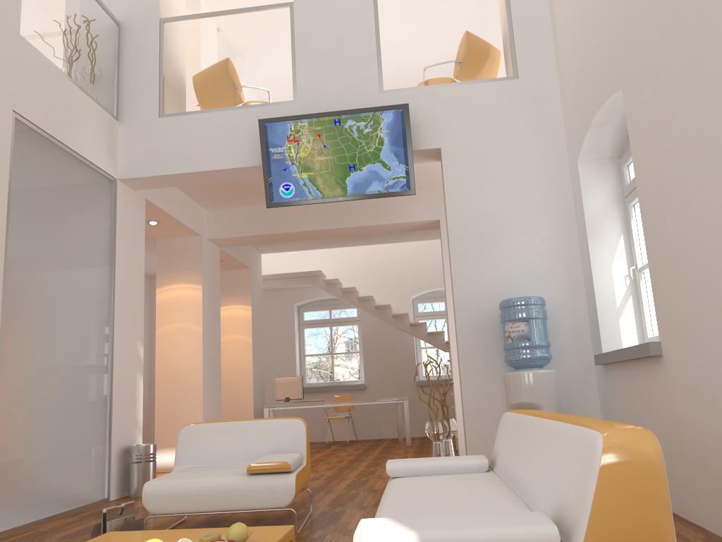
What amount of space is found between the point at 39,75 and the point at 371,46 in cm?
295

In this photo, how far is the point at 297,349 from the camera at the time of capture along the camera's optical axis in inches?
483

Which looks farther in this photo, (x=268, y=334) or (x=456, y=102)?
(x=268, y=334)

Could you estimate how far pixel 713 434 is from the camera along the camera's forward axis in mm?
3072

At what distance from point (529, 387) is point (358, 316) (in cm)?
766

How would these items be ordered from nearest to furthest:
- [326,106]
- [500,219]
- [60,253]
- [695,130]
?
[695,130]
[60,253]
[500,219]
[326,106]

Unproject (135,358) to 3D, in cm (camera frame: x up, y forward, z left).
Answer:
(-86, 621, 224)

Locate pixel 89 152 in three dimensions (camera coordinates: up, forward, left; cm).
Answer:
(106, 563, 245)

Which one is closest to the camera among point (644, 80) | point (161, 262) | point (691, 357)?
point (691, 357)

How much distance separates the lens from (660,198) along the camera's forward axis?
3.52 meters

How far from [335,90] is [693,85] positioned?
11.9ft

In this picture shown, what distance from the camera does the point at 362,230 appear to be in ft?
27.9

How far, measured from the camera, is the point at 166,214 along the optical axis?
7.33 m

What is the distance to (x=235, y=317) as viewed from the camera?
1035cm

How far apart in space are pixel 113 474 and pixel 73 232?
7.18 feet

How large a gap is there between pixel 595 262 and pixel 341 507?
278cm

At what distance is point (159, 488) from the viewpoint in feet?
12.1

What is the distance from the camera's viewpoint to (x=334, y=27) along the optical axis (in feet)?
20.2

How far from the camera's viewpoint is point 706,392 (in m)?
3.11

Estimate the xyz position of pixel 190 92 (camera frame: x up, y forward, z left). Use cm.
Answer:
(178, 623, 170)

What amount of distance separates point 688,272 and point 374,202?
540cm

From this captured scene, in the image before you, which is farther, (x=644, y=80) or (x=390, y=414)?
(x=390, y=414)

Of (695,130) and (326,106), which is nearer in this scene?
(695,130)
